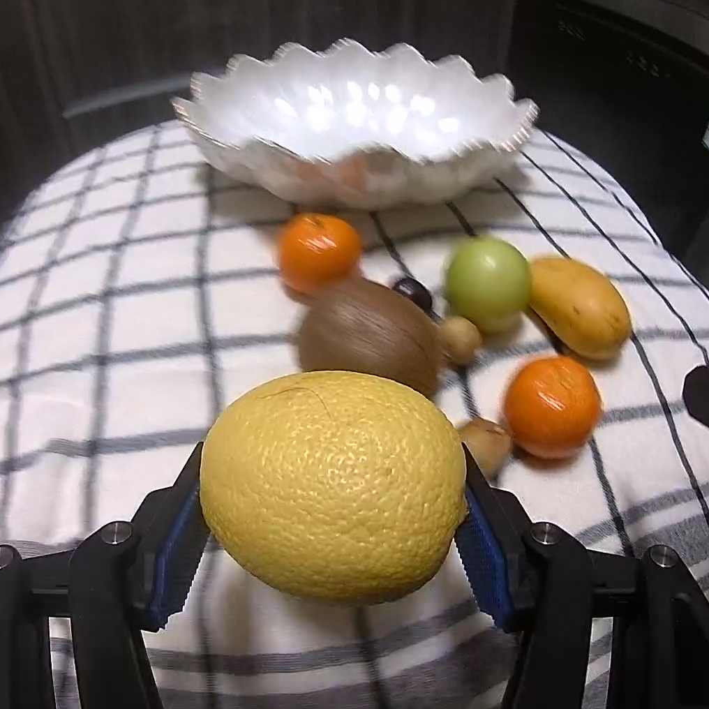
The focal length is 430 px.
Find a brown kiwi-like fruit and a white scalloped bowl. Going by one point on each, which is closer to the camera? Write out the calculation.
Brown kiwi-like fruit: pixel (370, 340), depth ≈ 16.2 cm
White scalloped bowl: pixel (356, 128), depth ≈ 38.7 cm
Comparison: 16.2 < 38.7
Closer to the camera: brown kiwi-like fruit
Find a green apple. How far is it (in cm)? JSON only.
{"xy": [488, 282], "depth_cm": 19.7}
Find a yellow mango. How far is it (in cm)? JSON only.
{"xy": [579, 306], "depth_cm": 19.5}
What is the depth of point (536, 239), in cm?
27.8
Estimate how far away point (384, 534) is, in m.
0.069
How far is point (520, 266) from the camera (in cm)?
20.0
